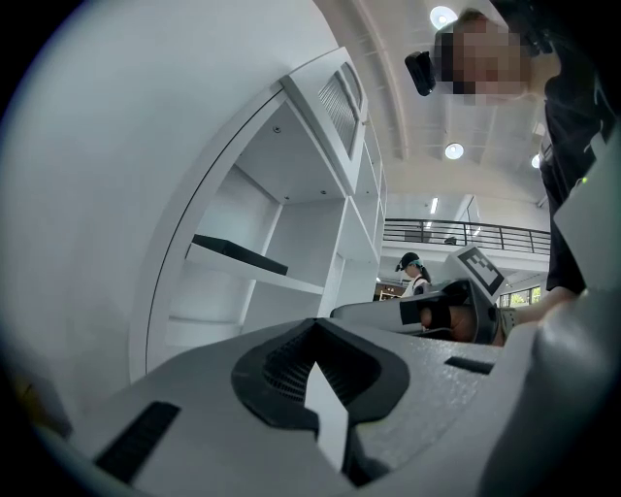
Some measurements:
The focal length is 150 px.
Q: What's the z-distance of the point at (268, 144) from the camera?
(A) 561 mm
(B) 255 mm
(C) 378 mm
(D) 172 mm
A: (B)
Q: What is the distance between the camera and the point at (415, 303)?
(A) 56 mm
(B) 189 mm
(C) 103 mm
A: (C)
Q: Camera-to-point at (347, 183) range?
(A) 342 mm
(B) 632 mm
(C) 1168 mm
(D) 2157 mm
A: (A)
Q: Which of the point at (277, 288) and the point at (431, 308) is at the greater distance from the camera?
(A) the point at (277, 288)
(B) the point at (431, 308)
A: (A)
